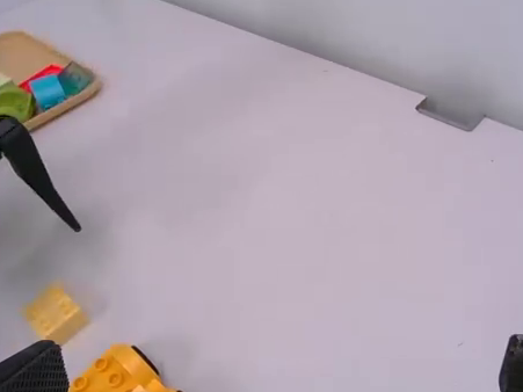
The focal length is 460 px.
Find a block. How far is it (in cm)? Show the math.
Position in the image: (57, 318)
Edge pixels: (37, 297), (72, 335)
Apparent size = √((72 − 37)² + (335 − 297)²) = 52 px
Actual size ≈ 4.0 cm
Distance = focal length × actual size / apparent size = 460 × 4.0 / 52 = 35.4 cm
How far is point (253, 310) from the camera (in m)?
0.338
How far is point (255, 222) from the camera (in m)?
0.397
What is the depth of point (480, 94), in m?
0.478
